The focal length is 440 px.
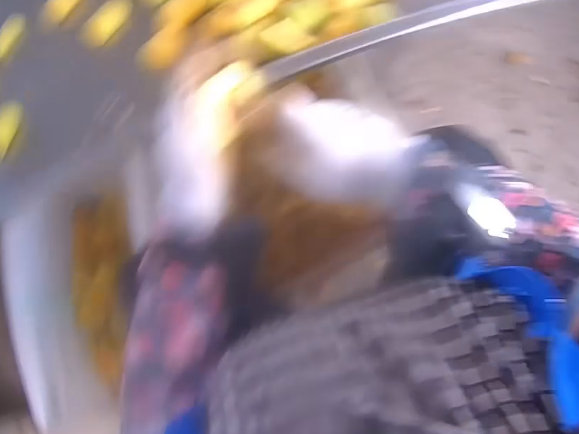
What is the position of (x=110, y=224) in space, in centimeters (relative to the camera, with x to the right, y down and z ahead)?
(-40.7, 1.9, 91.6)

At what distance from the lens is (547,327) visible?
0.246 meters

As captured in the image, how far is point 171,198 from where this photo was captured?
342 millimetres

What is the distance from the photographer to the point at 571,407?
0.546 feet

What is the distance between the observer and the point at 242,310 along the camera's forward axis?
1.247 ft

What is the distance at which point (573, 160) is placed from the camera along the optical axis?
81.8 cm

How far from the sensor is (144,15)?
54.9 cm

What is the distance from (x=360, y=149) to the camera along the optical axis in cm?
33.4

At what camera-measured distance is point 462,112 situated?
0.889 meters

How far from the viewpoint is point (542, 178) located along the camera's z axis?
83.5 centimetres
